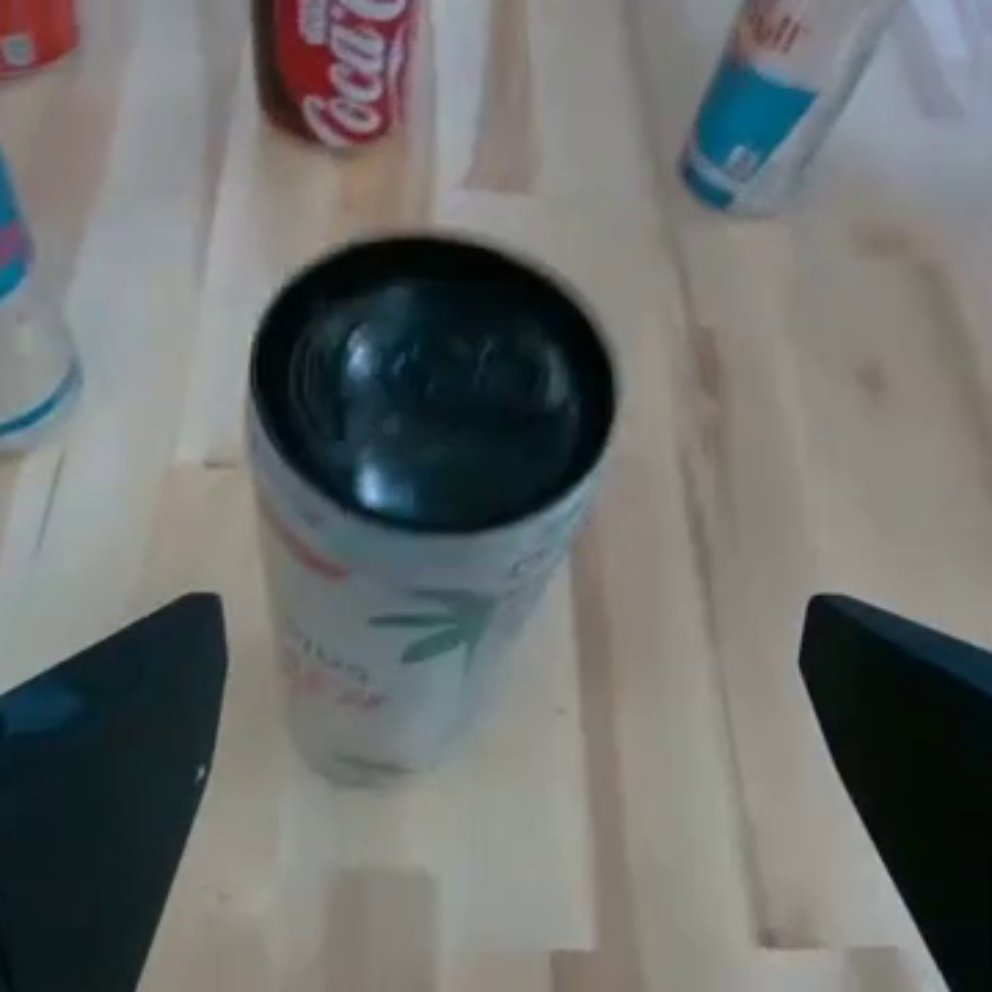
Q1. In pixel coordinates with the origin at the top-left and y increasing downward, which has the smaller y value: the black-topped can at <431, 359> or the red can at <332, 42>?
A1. The red can.

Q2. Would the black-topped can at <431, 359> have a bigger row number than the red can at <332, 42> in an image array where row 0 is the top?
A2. Yes.

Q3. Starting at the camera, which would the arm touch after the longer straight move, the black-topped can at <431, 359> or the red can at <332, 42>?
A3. The red can.

